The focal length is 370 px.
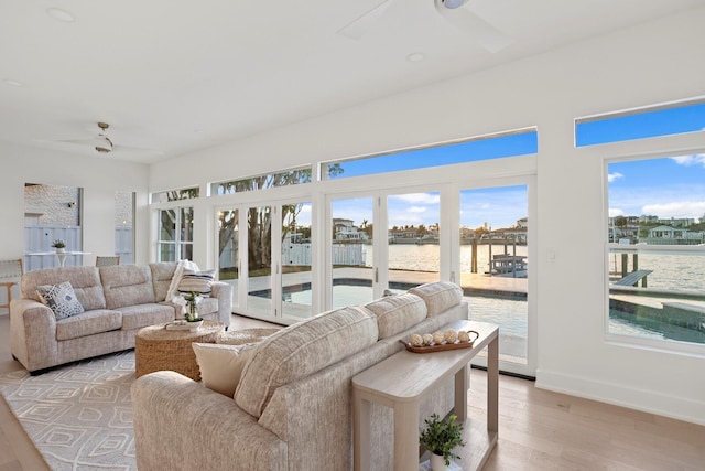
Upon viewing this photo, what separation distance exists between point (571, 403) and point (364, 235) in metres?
2.73

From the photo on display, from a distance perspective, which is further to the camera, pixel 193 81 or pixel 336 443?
pixel 193 81

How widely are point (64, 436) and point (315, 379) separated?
88.4 inches

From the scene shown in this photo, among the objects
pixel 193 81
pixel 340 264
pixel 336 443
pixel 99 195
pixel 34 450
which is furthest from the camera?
pixel 99 195

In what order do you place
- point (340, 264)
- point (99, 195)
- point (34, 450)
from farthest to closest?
point (99, 195), point (340, 264), point (34, 450)

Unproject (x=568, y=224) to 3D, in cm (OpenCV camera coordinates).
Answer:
(187, -10, 316)

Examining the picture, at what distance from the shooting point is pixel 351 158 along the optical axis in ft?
15.3

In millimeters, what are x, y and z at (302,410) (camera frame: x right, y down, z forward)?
(-180, 631, 1319)

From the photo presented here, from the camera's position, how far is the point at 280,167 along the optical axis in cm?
537

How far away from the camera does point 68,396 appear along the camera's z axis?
3053mm

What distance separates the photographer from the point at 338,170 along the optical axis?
486 centimetres

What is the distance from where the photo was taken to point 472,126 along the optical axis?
12.0ft

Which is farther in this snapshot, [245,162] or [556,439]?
[245,162]

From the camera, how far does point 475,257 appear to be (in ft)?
12.5

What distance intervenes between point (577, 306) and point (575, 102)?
5.70 ft

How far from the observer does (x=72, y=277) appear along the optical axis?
4195 mm

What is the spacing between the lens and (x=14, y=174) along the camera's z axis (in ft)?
20.4

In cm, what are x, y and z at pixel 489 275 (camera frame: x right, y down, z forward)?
(140, 40, 373)

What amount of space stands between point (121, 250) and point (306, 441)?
25.6 feet

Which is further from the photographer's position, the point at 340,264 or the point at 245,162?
the point at 245,162

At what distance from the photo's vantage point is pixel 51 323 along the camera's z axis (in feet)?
11.5

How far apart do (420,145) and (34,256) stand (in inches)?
275

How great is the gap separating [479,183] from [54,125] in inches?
230
